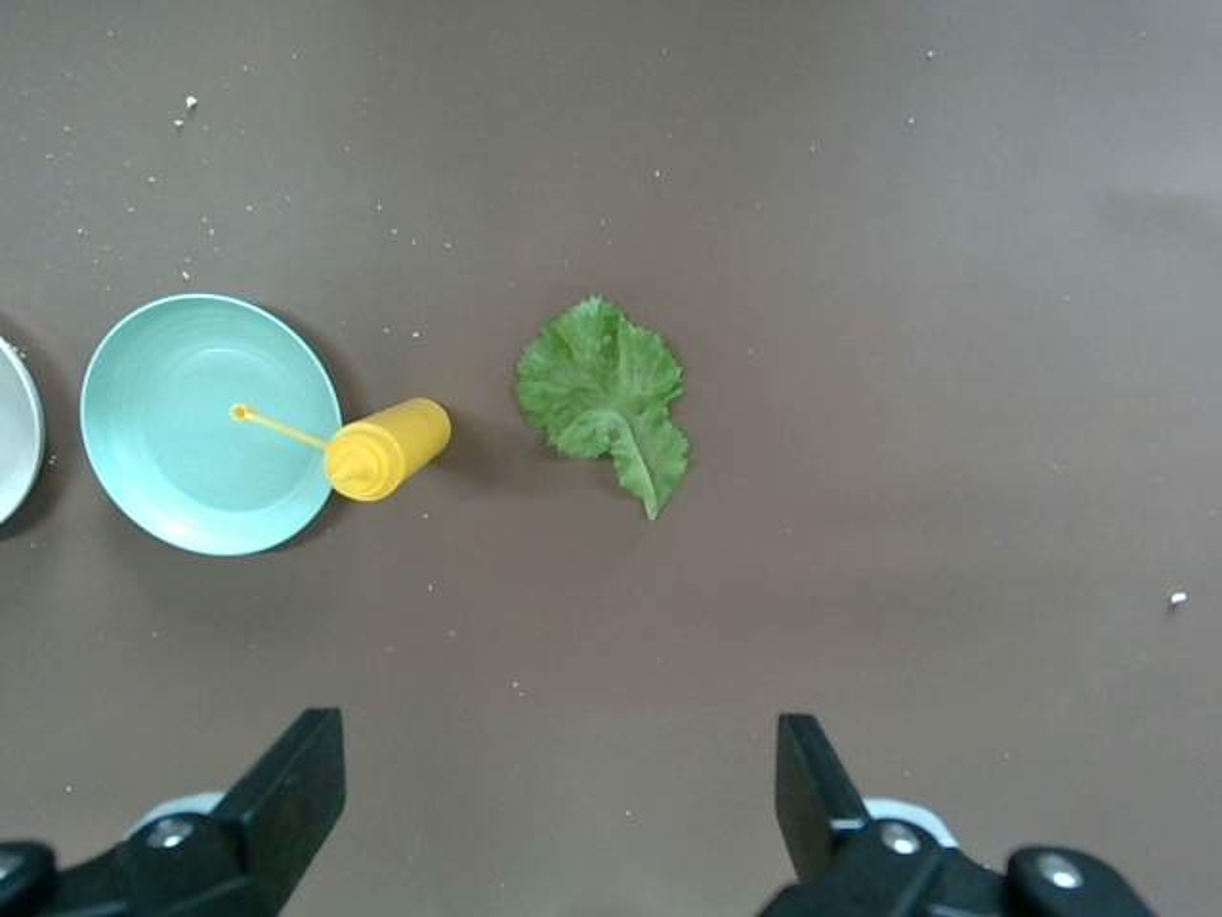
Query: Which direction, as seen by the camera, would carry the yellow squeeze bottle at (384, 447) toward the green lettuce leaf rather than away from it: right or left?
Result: right
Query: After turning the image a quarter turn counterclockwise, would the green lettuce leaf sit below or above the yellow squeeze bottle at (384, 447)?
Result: above
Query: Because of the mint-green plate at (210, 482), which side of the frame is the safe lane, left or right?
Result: right
